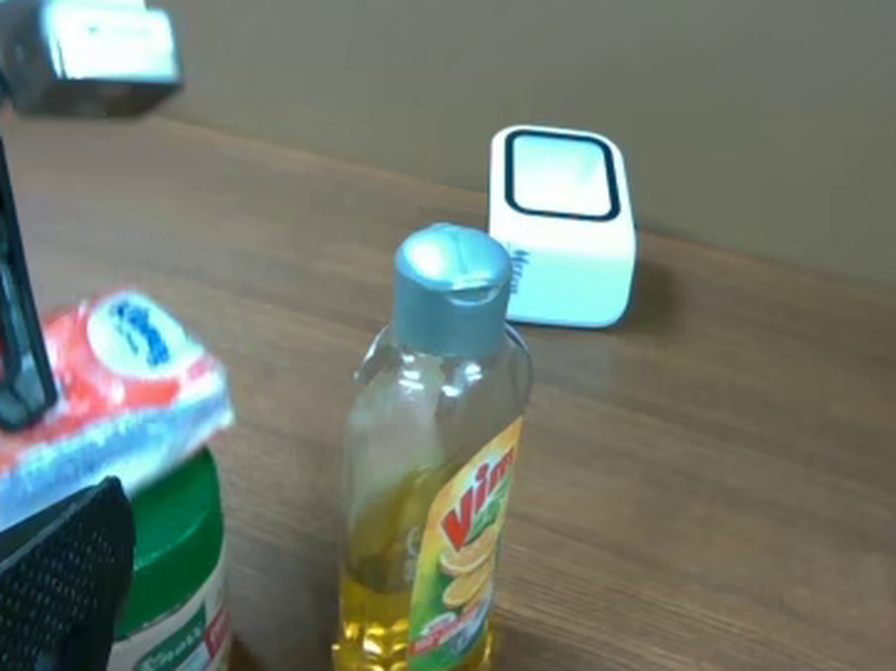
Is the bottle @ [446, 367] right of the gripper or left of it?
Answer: Confirmed: left.
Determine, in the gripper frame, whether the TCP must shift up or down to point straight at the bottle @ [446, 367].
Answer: Move down.
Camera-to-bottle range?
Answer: Maybe 0.210m.
